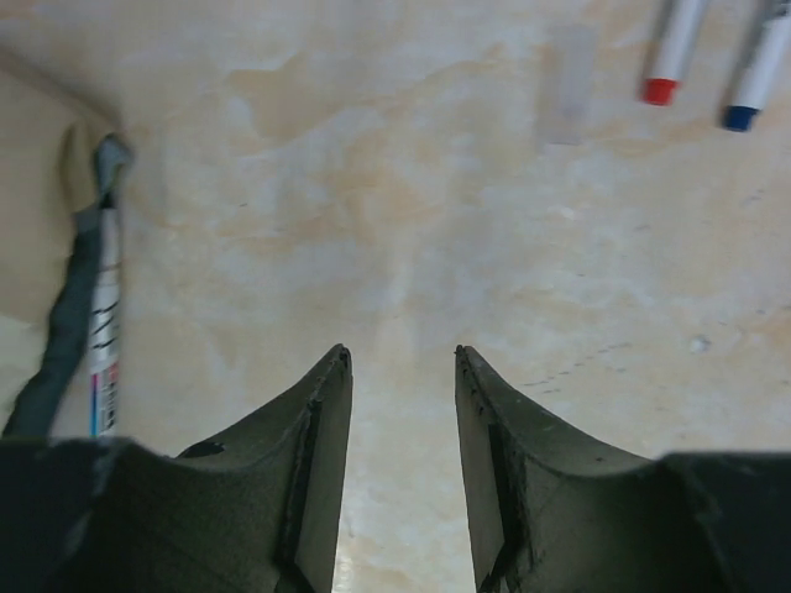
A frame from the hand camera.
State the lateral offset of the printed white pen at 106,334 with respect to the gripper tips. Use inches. Left 4.7 in
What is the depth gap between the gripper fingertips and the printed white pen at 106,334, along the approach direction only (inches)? 1.2 in
